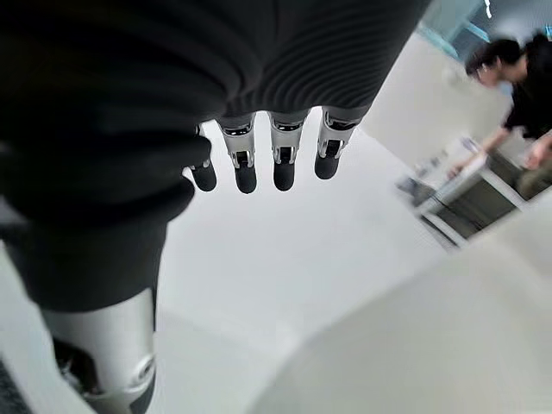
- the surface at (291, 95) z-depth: 80 millimeters.
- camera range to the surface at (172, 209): 61 millimeters.
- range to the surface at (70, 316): 59 millimeters.
